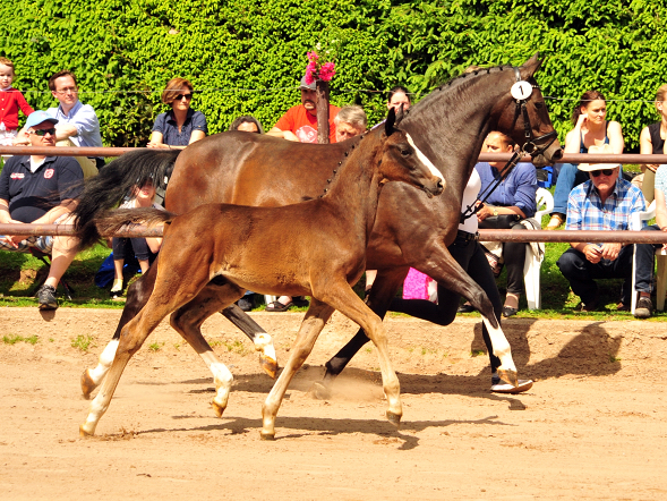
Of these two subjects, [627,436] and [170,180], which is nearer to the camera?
[627,436]

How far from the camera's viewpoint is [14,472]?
366 inches

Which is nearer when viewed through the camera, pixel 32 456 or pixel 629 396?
pixel 32 456

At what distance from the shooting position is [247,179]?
13.8m

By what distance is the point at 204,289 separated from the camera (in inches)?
475

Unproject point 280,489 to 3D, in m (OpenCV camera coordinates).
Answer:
(-0.25, 1.10, 8.90)

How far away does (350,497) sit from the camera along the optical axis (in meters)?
8.70

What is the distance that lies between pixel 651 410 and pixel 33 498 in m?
5.60

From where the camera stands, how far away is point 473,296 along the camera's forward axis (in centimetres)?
1271

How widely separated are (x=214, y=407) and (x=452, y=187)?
2.61 metres

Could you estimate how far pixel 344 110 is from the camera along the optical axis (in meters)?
15.8

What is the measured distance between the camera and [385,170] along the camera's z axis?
1130 cm

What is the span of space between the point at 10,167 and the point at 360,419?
6.32 meters

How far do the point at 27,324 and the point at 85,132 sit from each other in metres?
2.97

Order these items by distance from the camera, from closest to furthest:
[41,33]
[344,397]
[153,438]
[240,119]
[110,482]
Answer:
1. [110,482]
2. [153,438]
3. [344,397]
4. [240,119]
5. [41,33]

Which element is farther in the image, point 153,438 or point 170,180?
point 170,180

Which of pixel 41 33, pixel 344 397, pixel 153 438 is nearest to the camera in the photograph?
pixel 153 438

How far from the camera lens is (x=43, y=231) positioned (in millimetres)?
15667

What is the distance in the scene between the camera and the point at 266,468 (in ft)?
31.4

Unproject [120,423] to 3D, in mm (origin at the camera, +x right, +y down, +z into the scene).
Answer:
(-1278, 1037, 11560)

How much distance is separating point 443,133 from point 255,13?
35.6 ft

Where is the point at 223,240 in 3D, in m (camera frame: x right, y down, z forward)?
(-0.62, -0.05, 10.87)

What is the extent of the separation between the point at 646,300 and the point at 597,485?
673cm
